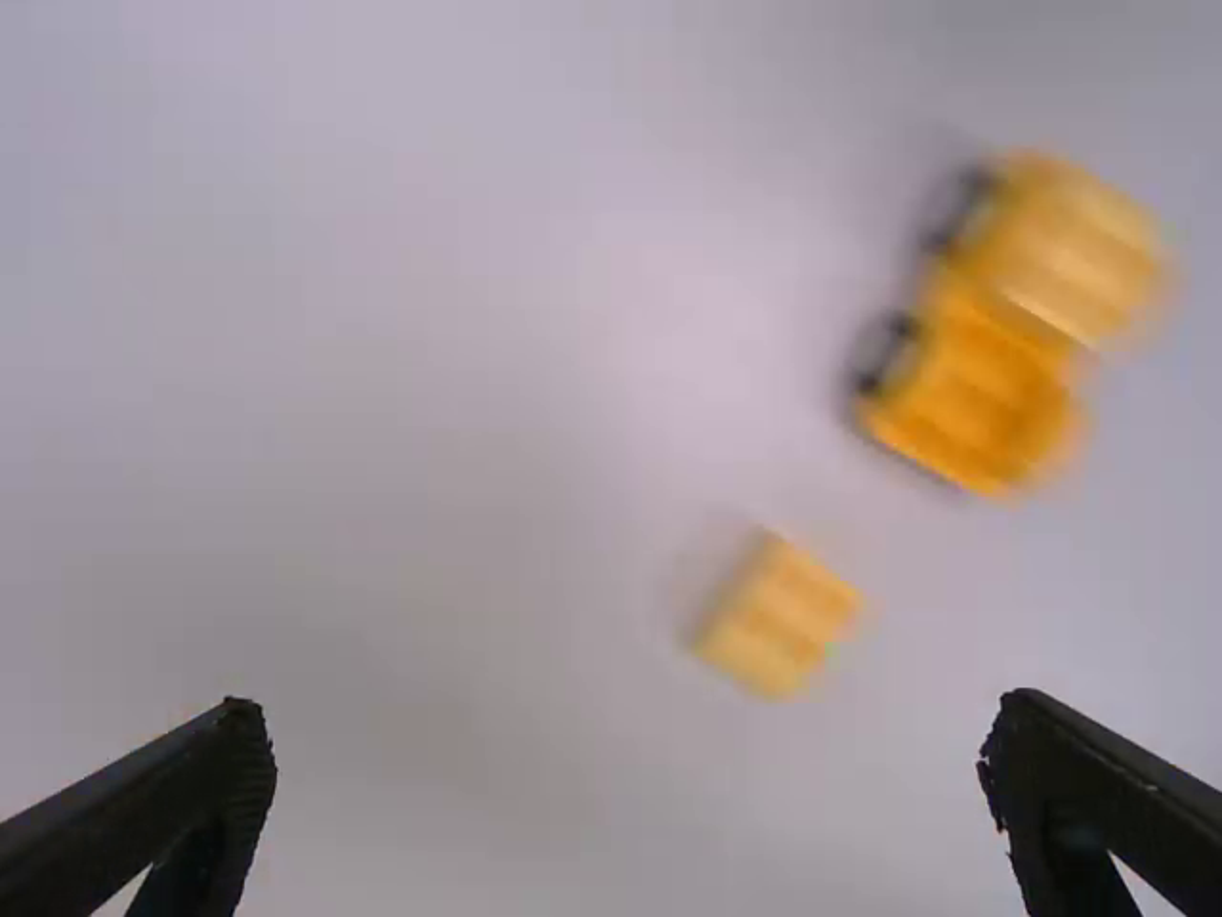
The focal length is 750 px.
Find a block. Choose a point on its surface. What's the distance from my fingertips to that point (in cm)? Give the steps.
Where the fingertips would meet: at (631, 736), depth ≈ 9.5 cm
Block: at (779, 616), depth ≈ 22.9 cm
Ahead = object depth − fingertip depth = 22.9 − 9.5 = 13.4 cm
Right of the fingertips ≈ 4.6 cm
Down from the fingertips ≈ 1.2 cm
Straight-line distance = √(ahead² + right² + down²) = √(13.4² + 4.6² + 1.2²) = 14.2 cm
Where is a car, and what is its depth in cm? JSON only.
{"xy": [1022, 325], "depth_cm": 21.6}
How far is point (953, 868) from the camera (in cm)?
26.6
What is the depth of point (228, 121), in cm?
21.2
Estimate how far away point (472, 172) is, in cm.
22.1
